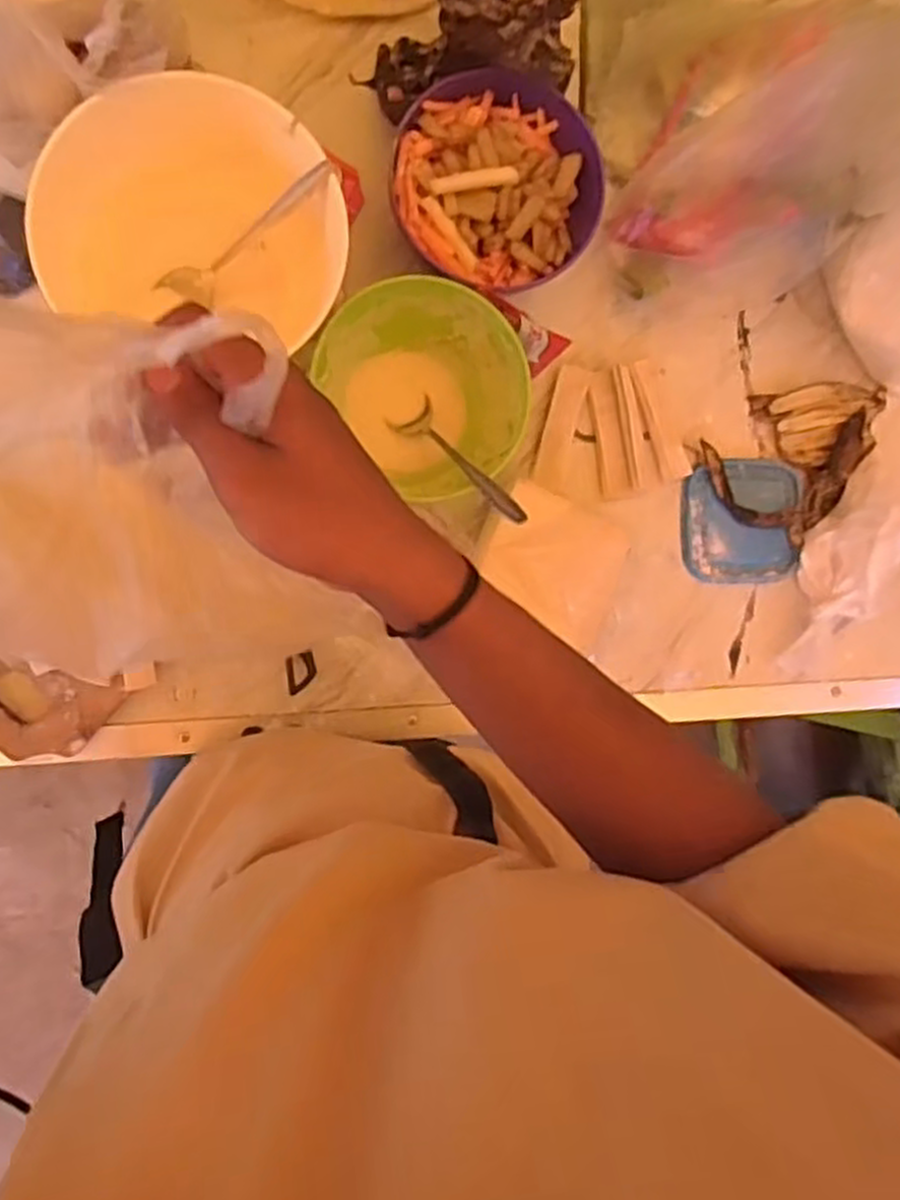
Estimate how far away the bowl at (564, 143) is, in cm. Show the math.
Endpoints: (498, 67), (498, 295)
Actual size ~ 16.7 cm
Size in the image = 295 - 67 = 228 px
Focal length ~ 820 px
Depth = focal length * actual size / size in the image = 820 * 16.7 / 228 = 60.1 cm
